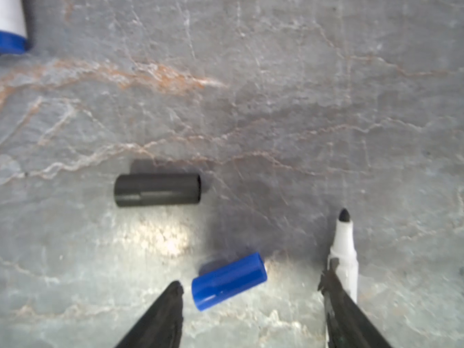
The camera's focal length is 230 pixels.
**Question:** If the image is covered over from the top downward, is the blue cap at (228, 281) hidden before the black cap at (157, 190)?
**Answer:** no

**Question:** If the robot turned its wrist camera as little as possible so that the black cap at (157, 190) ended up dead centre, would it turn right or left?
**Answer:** left

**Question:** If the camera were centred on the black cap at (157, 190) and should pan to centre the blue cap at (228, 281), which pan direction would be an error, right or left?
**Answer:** left

